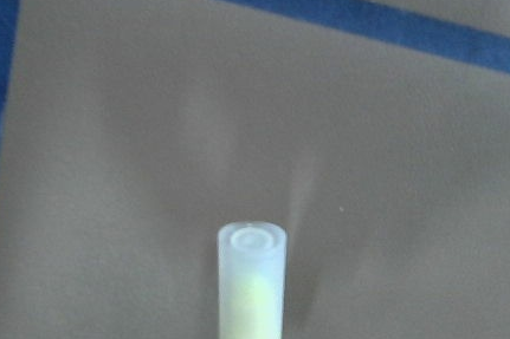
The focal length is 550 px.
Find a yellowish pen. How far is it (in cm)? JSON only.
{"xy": [251, 247], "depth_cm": 15.2}
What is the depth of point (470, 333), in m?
0.20
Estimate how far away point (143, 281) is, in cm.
19.5
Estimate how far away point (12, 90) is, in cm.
17.7
